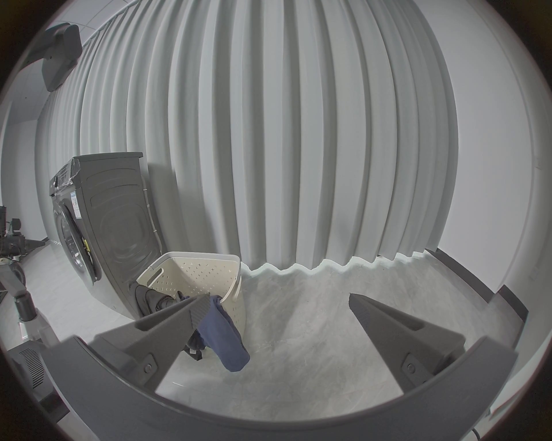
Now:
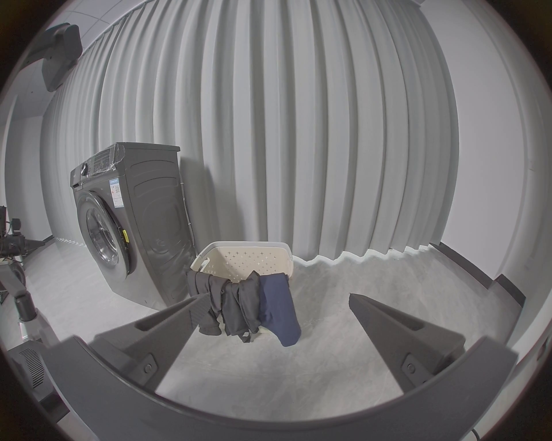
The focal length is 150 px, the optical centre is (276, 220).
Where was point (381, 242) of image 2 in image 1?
[368, 249]
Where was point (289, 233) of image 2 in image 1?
[260, 240]
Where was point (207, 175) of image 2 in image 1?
[175, 180]
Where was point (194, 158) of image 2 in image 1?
[161, 163]
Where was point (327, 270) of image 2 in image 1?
[302, 281]
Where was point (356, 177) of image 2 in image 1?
[335, 177]
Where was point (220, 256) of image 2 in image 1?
[176, 267]
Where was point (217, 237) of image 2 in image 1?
[185, 243]
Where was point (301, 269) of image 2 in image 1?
[274, 280]
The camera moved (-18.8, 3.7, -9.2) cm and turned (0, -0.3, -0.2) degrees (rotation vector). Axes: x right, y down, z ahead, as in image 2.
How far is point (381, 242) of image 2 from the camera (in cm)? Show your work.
Match in image 1: (368, 249)
Lens distortion: too large to triangulate
Estimated depth ≈ 105.2 cm
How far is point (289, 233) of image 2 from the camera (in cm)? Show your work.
Match in image 1: (260, 240)
Lens distortion: small
Without the rotation = (260, 240) rotated by (0, 0.3, 0.2) degrees = (261, 240)
Parallax in x = 261 - 289 = -28 px
Pixels from centre = 261 - 276 = -15 px
Depth = (focal length × move right - pixels from centre × move ahead) / parallax = (150 × (-18.8) - (-15) × (-9.2)) / (-28) = (-2820 - 138) / (-28) = -2958 / (-28) = 105.6 cm
